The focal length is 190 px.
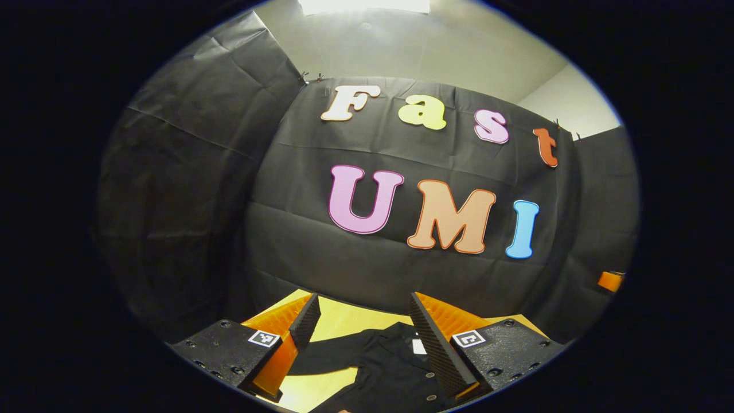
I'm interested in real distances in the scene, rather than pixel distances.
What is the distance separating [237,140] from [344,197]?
58.1cm

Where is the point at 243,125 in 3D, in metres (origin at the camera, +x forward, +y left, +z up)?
(0.603, 0.561, 0.430)

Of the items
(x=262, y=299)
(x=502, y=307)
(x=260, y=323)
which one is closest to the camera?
(x=260, y=323)

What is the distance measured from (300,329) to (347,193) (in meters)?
0.679

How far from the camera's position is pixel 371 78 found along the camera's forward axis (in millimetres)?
844

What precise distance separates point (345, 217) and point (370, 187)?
0.169m

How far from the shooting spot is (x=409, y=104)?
0.731 metres

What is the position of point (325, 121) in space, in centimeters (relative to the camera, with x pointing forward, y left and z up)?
(84.8, 21.8, 52.3)

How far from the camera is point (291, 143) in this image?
85.6 cm

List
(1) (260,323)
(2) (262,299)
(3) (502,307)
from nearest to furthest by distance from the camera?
1. (1) (260,323)
2. (3) (502,307)
3. (2) (262,299)

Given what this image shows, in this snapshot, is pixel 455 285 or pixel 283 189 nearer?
pixel 455 285

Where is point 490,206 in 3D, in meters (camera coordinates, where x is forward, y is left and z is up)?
(0.609, -0.496, 0.008)

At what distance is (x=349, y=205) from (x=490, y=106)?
932 millimetres

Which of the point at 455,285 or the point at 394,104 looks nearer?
the point at 455,285

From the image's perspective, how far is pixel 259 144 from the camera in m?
0.763

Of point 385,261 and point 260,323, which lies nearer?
point 260,323

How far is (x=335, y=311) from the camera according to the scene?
1.785 ft

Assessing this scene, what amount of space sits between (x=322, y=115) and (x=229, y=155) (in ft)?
1.823

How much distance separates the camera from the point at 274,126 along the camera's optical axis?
842 millimetres

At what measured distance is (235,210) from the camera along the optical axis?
69.3 cm

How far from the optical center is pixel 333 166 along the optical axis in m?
0.785

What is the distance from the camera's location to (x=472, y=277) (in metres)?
0.593

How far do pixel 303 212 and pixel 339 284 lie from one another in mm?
387
